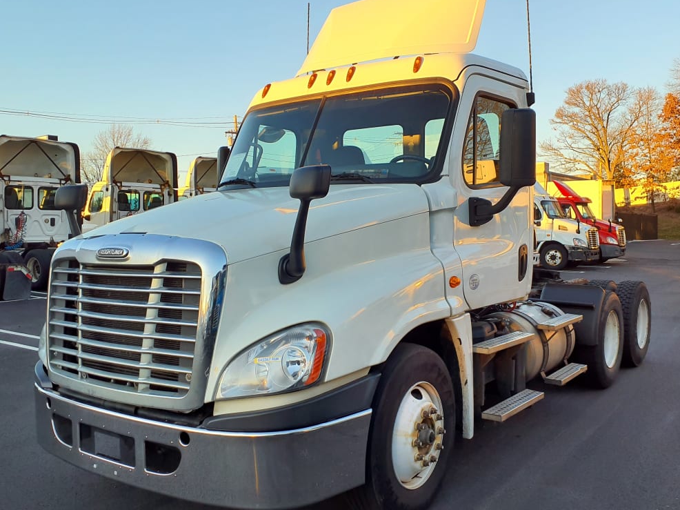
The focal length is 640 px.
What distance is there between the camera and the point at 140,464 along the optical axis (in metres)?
3.03

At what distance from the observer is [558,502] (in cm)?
376

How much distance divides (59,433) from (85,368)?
0.43 meters

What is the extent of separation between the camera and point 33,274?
54.2 feet

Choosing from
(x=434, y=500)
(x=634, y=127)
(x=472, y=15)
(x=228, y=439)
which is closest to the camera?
(x=228, y=439)

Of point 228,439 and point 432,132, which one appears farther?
point 432,132

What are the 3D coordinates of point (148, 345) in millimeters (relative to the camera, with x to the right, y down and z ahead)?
(-898, 424, 3028)

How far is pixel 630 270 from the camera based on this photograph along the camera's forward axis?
1952cm

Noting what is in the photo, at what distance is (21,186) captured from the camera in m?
17.0

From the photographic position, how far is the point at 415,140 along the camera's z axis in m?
4.13

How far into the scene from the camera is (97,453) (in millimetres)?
3227

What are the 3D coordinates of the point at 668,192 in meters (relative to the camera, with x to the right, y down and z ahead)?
(27.76, -5.25, 53.23)

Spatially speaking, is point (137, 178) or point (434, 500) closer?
point (434, 500)

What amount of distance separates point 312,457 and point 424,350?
937 mm

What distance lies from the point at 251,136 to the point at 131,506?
2623 mm

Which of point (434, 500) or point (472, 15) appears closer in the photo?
point (434, 500)

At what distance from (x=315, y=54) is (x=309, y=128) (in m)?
1.21

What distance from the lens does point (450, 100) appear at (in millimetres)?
4125

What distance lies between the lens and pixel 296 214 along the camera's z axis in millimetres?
3427

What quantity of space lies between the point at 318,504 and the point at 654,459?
2422 millimetres

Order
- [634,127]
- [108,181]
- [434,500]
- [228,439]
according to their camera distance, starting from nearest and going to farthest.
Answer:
[228,439] → [434,500] → [108,181] → [634,127]

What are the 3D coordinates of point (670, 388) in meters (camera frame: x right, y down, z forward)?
(3.28, 1.32, 6.26)

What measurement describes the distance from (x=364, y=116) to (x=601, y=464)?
287 centimetres
